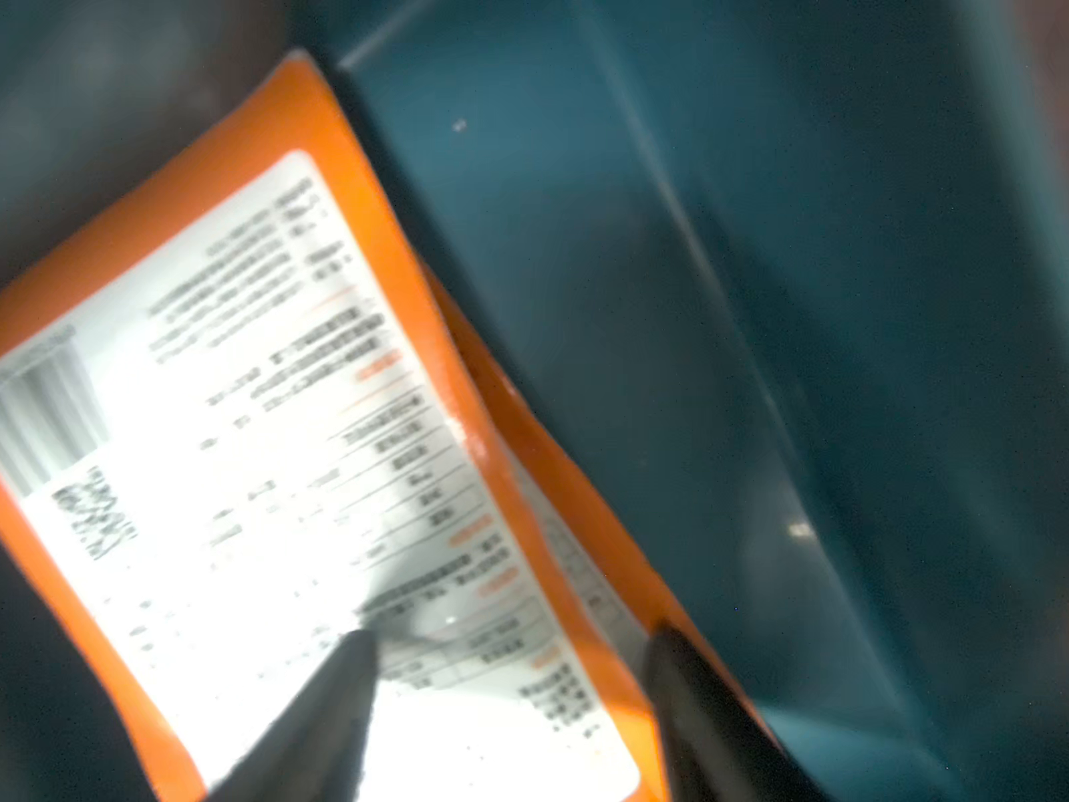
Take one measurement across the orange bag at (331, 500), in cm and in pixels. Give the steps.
True size ≈ 9.6 cm
Edge pixels: (70, 636), (488, 420)
Size in the image = √((488 − 70)² + (636 − 420)²) = 471 px
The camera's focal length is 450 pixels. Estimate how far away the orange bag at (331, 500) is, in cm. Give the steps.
Distance from the camera = focal length × true size / size in the image = 450 × 9.6 / 471 = 9.2 cm
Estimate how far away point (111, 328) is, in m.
0.086
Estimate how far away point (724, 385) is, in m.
0.089
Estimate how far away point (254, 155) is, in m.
0.083
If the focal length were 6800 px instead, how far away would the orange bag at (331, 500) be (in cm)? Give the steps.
Distance from the camera = focal length × true size / size in the image = 6800 × 9.6 / 471 = 138.6 cm
